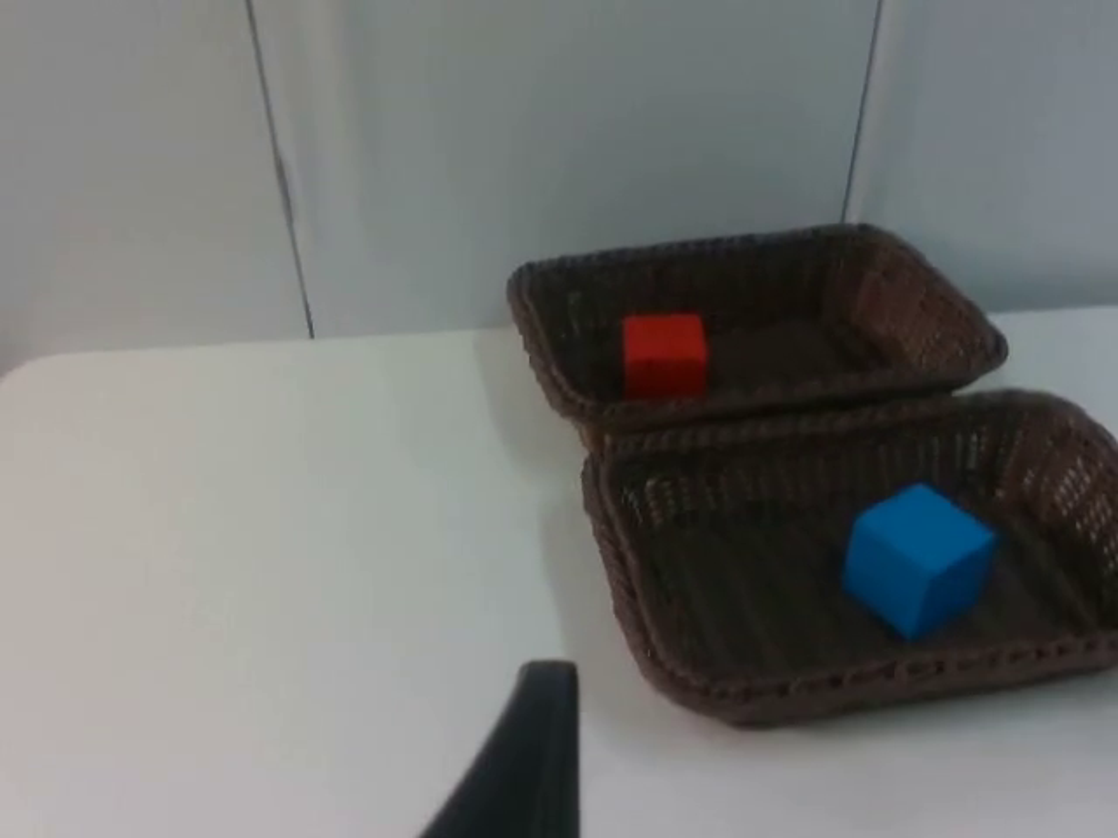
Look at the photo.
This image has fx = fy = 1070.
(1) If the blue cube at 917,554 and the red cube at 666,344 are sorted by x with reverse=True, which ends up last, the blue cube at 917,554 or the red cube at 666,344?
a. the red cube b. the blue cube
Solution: a
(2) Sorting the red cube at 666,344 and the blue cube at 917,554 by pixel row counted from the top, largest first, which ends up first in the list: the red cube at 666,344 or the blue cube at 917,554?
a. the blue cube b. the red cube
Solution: a
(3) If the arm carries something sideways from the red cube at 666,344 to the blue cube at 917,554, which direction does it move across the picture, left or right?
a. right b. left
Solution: a
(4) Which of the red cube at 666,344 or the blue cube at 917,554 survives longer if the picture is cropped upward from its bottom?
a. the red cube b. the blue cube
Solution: a
